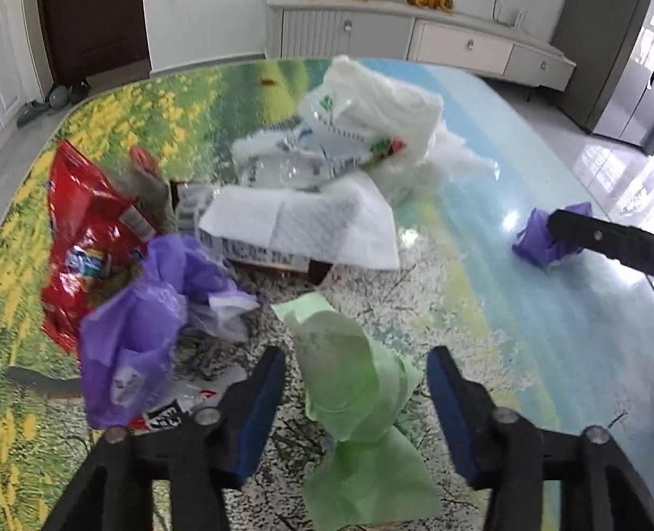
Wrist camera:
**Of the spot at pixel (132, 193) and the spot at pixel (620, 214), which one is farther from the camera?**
The spot at pixel (620, 214).

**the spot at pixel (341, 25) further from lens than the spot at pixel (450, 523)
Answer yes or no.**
Yes.

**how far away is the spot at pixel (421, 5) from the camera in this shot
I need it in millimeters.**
1156 mm.

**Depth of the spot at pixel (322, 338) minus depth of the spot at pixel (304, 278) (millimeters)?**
-74 mm.

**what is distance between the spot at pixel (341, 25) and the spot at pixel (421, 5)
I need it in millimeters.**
467 mm.

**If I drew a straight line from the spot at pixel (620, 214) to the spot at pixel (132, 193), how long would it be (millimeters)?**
1638 mm.

